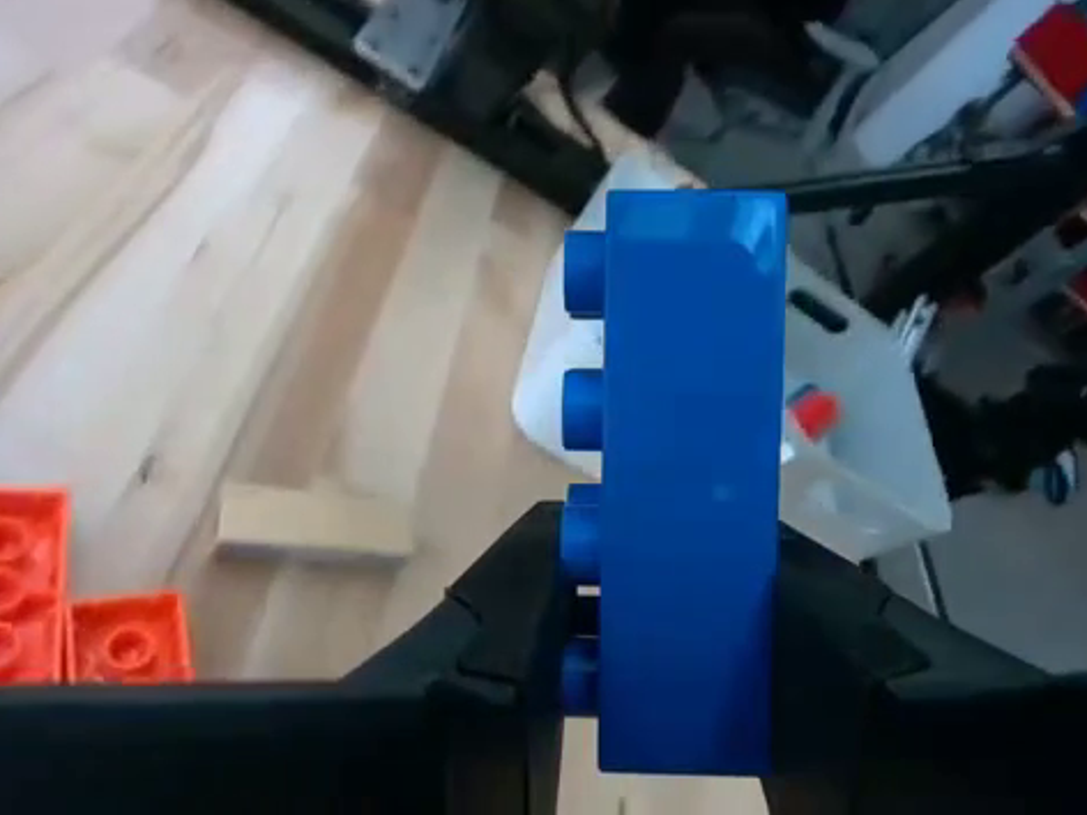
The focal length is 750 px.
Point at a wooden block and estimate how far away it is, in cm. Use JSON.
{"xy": [321, 523], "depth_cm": 28.9}
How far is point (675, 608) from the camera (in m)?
0.084
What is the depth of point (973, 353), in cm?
322.0
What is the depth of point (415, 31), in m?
0.530
